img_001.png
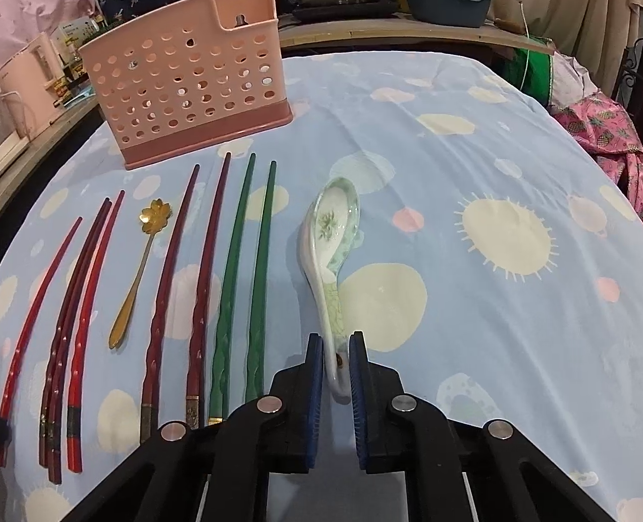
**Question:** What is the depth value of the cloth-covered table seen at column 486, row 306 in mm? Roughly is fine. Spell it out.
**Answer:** One hundred thirty-nine millimetres.

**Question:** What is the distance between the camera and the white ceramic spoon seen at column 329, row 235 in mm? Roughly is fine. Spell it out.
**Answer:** One hundred sixty-eight millimetres.

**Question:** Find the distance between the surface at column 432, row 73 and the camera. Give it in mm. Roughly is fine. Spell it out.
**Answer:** Three hundred fifty-three millimetres.

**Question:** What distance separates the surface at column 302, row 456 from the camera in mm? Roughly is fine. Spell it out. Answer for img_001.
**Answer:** Sixty-two millimetres.

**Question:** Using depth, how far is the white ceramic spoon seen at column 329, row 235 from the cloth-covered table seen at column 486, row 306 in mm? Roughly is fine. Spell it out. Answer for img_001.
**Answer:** Ninety millimetres.

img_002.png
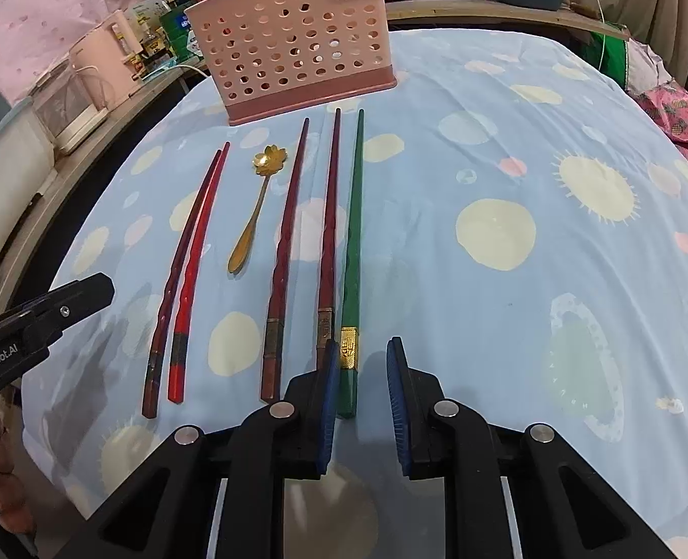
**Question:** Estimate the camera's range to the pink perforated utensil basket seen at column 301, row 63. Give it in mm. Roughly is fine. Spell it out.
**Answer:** Two hundred fifty-two millimetres.

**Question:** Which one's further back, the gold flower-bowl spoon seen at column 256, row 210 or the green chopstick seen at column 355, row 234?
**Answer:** The gold flower-bowl spoon.

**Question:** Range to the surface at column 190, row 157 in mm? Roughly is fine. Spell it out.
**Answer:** Two hundred eighty-five millimetres.

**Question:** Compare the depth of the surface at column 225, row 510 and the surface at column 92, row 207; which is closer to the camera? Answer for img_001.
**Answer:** The surface at column 225, row 510.

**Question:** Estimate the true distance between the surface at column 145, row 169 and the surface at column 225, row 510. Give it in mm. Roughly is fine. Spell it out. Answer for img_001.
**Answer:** Three hundred nine millimetres.

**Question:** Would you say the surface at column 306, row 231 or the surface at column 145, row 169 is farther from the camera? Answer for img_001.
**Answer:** The surface at column 145, row 169.

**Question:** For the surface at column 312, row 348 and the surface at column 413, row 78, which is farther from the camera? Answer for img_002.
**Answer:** The surface at column 413, row 78.

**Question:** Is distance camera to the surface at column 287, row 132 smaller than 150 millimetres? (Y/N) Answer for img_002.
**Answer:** N.

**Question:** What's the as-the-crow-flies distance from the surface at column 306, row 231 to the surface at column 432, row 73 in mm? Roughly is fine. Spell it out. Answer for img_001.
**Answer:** Three hundred forty-five millimetres.

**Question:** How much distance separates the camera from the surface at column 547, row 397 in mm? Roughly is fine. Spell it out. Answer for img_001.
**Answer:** One hundred five millimetres.

